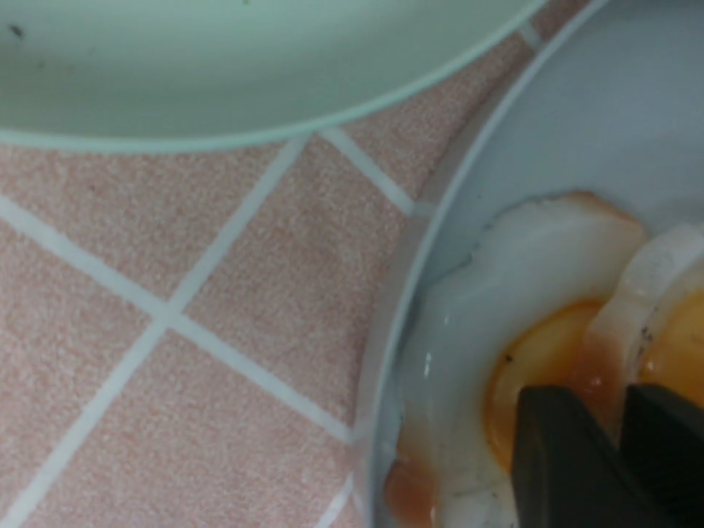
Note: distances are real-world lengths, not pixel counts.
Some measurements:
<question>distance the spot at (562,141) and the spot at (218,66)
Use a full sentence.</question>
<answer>The distance from the spot at (562,141) to the spot at (218,66) is 6.9 cm.</answer>
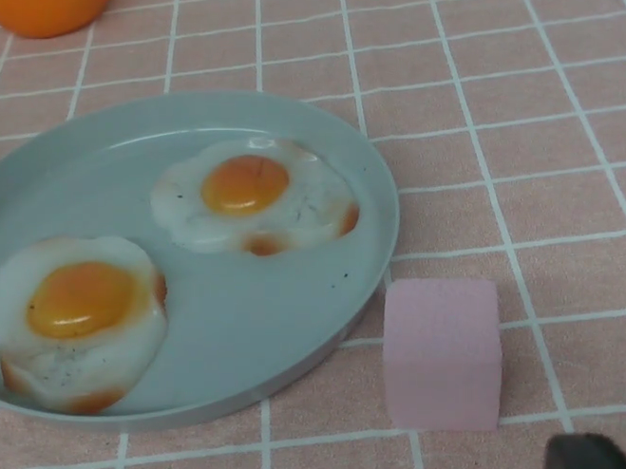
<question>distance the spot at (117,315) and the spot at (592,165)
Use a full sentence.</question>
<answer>The distance from the spot at (117,315) to the spot at (592,165) is 20.1 cm.</answer>
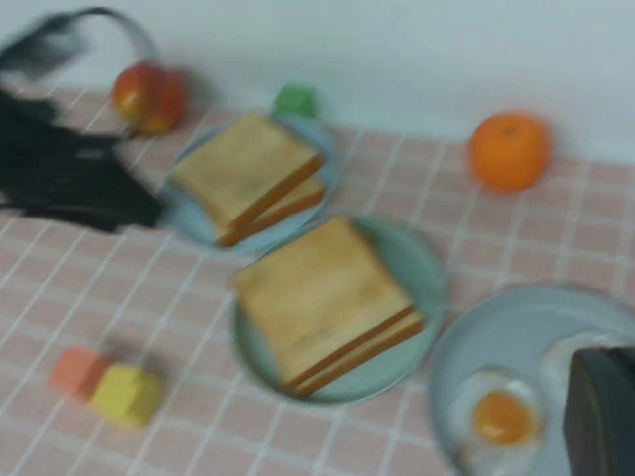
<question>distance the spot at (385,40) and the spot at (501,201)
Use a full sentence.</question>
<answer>The distance from the spot at (385,40) to the spot at (501,201) is 19.1 cm.</answer>
